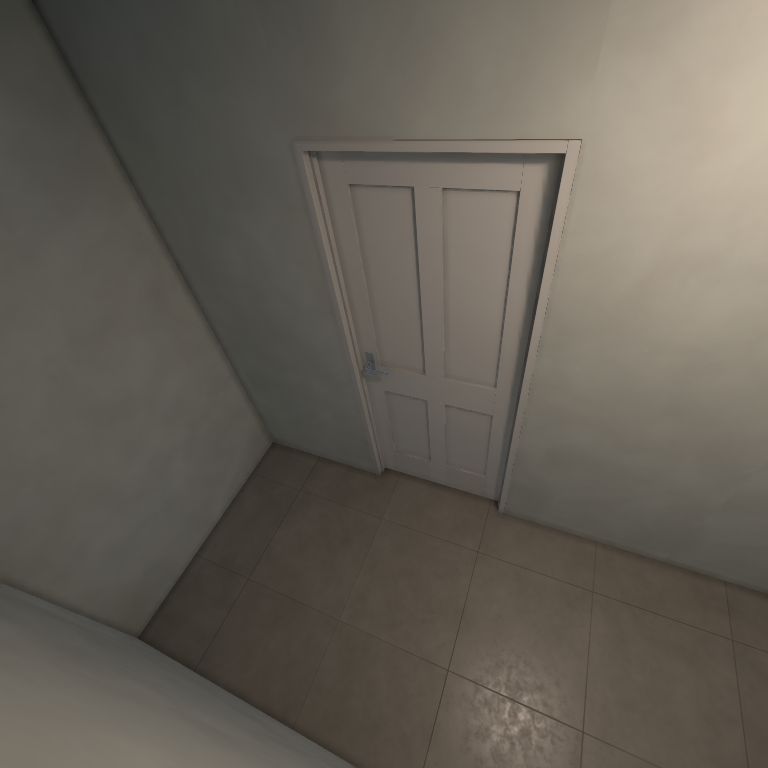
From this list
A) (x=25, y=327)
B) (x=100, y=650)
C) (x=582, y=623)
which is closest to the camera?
(x=100, y=650)

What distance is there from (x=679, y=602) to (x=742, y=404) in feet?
4.20

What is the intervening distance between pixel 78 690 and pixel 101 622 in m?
1.63

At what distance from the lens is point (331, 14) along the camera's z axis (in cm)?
100.9

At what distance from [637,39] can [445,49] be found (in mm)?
409

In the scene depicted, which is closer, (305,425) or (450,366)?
(450,366)

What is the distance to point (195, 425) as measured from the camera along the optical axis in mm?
2291

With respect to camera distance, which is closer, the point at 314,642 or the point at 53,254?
the point at 53,254

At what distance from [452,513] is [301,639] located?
3.523 ft

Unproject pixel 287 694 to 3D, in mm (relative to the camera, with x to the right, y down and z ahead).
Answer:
(-468, 1504, 1968)

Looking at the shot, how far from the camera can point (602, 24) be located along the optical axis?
2.761 ft

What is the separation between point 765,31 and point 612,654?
90.33 inches

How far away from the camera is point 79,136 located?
148.2cm

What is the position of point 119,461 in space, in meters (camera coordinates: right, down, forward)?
(-1.238, 0.363, 1.900)

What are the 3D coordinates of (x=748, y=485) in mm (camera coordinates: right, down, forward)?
(1409, 392, 1570)

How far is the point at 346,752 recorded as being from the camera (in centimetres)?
179.9

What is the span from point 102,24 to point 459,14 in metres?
1.12

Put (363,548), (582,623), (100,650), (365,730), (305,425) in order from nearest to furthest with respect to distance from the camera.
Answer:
(100,650) → (365,730) → (582,623) → (363,548) → (305,425)

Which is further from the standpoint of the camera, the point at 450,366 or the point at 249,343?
the point at 249,343

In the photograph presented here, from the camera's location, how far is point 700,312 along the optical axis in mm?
1178

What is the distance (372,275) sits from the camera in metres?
1.64

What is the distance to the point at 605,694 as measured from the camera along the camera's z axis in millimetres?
1829

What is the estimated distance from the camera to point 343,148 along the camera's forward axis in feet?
4.05
